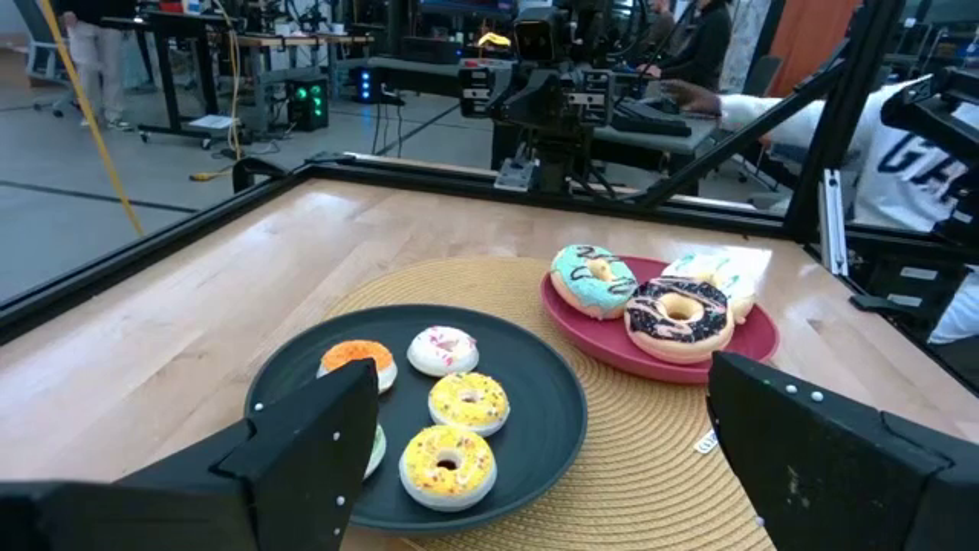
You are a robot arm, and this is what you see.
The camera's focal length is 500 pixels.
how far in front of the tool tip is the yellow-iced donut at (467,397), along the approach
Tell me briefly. 162mm ahead.
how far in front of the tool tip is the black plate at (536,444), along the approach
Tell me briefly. 138mm ahead.
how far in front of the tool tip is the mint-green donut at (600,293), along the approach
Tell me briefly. 297mm ahead.
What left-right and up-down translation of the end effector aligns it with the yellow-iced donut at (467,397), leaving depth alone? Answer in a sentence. Go 27mm to the left and 114mm down.
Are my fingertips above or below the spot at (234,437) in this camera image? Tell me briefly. In the camera image, the fingertips are above the spot at (234,437).
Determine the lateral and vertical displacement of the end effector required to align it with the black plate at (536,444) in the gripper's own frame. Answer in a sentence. The in-plane displacement from the gripper axis to the black plate at (536,444) amounts to 14mm to the right and 130mm down.
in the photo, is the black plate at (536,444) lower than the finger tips Yes.
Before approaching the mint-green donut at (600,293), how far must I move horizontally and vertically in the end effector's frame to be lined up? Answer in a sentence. The gripper should go 80mm to the right and 99mm down.
